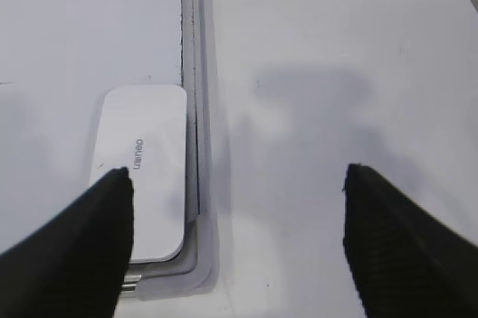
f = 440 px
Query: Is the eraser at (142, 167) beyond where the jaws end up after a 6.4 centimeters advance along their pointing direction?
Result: yes
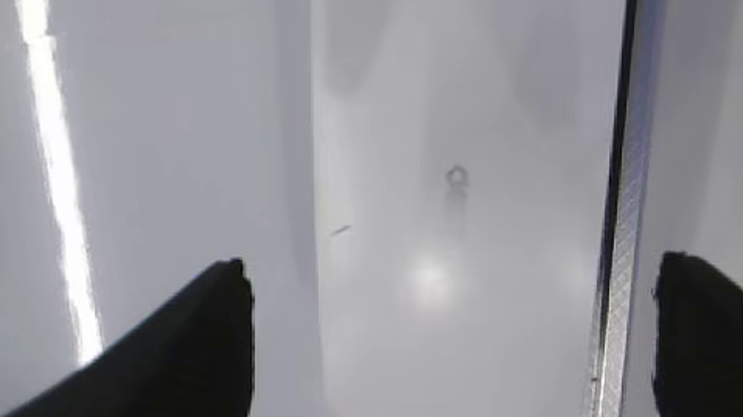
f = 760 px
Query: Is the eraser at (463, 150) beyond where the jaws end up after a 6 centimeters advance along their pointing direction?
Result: no
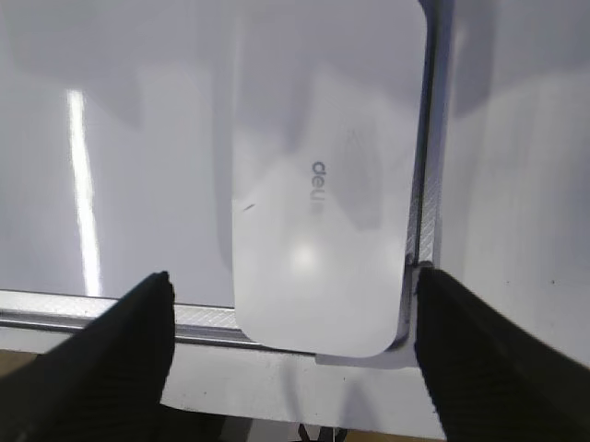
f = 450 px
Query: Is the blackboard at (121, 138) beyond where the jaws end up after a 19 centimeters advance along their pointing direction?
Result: no
